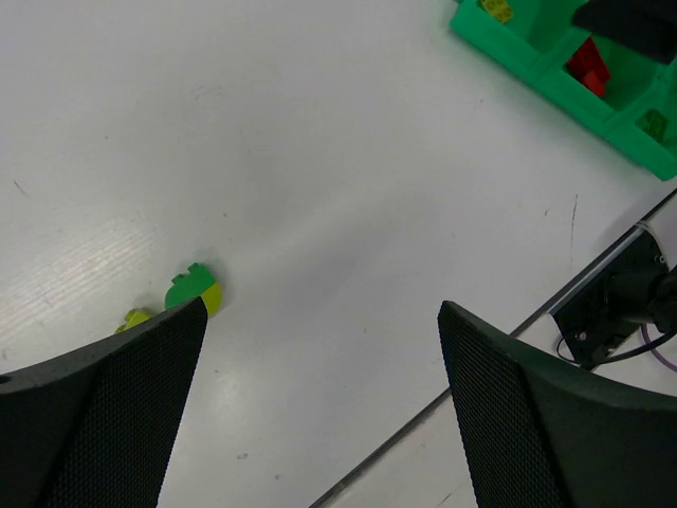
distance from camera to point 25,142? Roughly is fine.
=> 0.33m.
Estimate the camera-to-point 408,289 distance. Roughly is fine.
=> 0.44m.
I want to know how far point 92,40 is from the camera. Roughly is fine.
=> 0.35m.
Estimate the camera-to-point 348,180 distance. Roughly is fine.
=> 0.42m.
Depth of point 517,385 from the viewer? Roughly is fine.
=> 0.08m.
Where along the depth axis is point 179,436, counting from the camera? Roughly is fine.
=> 0.37m.
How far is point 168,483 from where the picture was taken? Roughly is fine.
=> 0.36m.
